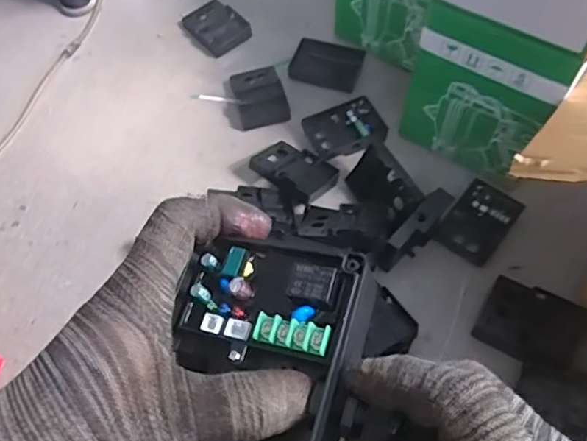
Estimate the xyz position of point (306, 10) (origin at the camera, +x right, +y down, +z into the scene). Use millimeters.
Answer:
(24, -405, 1114)

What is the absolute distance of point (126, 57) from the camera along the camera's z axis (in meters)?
1.069

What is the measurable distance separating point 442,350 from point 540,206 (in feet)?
0.890

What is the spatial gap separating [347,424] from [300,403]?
0.020 metres

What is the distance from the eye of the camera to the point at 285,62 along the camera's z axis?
1.038 meters

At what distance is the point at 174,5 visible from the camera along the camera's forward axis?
43.89 inches

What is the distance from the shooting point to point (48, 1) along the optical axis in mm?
1234

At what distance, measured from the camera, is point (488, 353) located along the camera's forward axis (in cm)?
78.2

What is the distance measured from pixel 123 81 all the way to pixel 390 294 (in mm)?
624

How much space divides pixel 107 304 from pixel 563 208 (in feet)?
2.611

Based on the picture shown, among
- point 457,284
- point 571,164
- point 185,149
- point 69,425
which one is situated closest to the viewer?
point 69,425

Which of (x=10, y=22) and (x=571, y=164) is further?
(x=10, y=22)

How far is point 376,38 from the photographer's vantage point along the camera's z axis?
3.356 ft

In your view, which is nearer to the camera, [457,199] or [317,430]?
[317,430]

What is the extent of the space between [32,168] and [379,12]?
0.644 meters

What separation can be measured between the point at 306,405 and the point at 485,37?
25.18 inches

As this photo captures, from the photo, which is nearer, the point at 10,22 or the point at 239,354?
the point at 239,354

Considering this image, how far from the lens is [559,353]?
75.8cm

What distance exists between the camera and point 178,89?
3.397ft

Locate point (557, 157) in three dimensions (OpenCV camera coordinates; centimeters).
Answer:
(29.9, -7.1, 66.1)

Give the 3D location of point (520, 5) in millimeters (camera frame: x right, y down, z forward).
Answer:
(262, -248, 678)

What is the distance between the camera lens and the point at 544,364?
755 millimetres

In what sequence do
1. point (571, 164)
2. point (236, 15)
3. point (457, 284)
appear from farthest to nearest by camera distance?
point (236, 15)
point (457, 284)
point (571, 164)
